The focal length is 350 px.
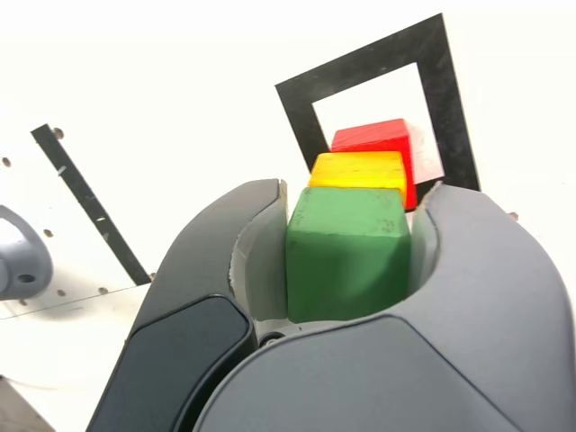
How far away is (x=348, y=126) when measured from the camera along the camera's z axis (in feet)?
0.703

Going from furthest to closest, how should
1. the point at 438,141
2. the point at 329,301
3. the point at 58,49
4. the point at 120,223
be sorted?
the point at 120,223 > the point at 58,49 > the point at 438,141 > the point at 329,301

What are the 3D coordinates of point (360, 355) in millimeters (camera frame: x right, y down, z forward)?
(12, 22, 56)

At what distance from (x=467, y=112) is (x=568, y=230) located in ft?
0.330

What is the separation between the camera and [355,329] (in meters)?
0.060

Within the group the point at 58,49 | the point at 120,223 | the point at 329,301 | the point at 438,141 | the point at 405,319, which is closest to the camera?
the point at 405,319

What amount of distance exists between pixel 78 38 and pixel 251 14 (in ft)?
0.384

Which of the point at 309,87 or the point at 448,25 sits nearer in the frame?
the point at 448,25

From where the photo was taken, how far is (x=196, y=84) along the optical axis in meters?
0.222

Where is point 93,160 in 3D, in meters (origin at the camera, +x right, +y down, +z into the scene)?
(-0.146, -0.042, 0.264)

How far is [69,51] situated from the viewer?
22.9cm

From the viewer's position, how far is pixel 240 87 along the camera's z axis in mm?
217

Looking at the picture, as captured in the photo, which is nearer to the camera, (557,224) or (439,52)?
(439,52)

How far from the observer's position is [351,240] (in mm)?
105

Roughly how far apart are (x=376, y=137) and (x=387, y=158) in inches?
0.95

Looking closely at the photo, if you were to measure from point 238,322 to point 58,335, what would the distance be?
15.82 inches

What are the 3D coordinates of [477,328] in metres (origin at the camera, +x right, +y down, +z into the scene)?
(0.032, 0.019, 0.058)

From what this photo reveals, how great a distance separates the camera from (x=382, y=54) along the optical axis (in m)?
0.193

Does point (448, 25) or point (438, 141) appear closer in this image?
point (448, 25)

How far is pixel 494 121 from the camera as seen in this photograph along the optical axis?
196 millimetres

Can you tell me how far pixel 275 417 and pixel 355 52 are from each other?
19.3cm

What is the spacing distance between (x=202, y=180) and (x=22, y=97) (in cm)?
14.4

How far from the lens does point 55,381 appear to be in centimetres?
41.9
